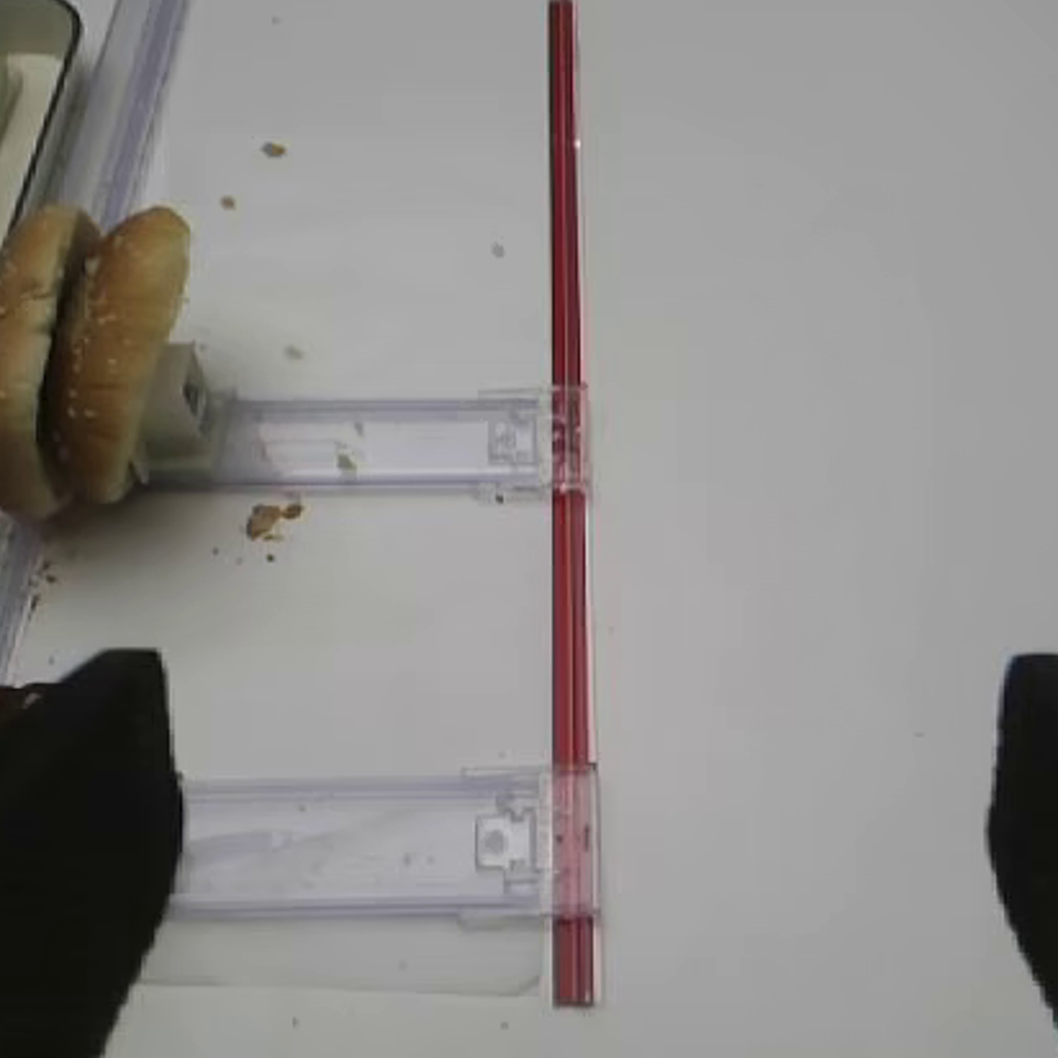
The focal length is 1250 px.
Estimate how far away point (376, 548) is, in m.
0.383
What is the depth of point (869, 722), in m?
0.353
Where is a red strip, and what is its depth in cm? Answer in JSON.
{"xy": [571, 686], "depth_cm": 35.8}
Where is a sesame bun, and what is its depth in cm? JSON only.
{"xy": [121, 314], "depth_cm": 33.1}
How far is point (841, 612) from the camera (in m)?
0.373
